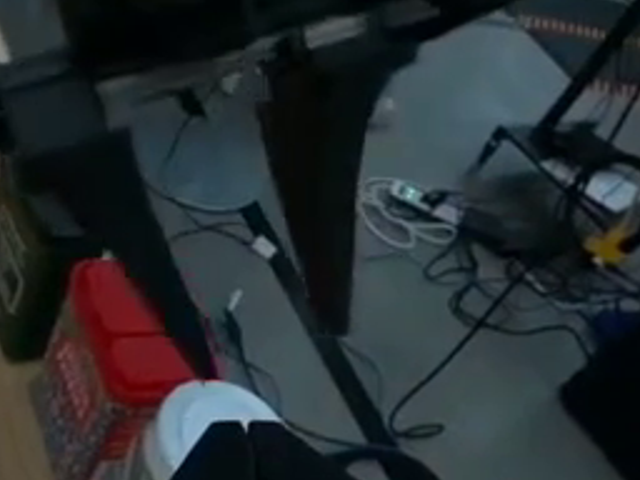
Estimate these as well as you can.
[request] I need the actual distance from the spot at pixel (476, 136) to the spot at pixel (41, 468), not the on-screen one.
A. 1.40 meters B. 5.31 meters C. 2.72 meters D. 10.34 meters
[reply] C
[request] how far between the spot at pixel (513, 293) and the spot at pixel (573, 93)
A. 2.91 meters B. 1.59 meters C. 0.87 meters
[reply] C
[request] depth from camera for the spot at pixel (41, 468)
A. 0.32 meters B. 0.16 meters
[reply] A
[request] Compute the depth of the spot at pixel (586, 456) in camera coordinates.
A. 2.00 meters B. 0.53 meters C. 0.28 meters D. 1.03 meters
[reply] A
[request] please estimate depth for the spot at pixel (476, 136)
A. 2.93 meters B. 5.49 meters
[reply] A
